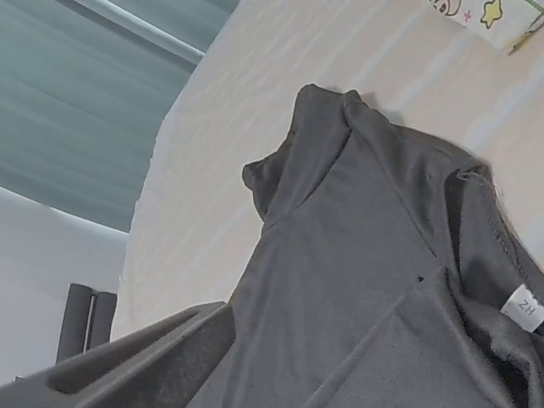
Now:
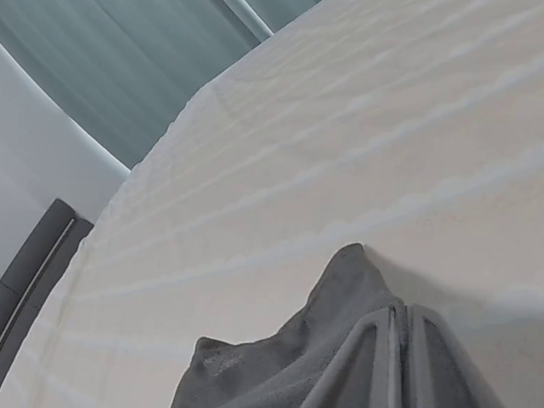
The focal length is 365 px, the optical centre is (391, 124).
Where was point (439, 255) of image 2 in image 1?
[341, 71]
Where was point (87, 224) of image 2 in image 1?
[108, 291]
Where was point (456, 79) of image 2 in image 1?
[333, 5]
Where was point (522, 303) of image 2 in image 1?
[371, 62]
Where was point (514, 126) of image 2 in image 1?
[360, 9]
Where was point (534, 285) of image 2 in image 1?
[373, 54]
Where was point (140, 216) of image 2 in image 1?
[165, 213]
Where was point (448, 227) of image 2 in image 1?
[342, 60]
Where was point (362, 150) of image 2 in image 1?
[298, 62]
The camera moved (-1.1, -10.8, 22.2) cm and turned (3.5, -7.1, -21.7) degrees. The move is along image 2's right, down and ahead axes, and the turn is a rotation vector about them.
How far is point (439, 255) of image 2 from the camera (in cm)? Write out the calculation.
Match in image 1: (341, 71)
Lens distortion: too large to triangulate
Estimated depth ≈ 17.9 cm
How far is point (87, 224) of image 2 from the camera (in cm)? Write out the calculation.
Match in image 1: (108, 291)
Lens distortion: too large to triangulate
Estimated depth ≈ 176.1 cm
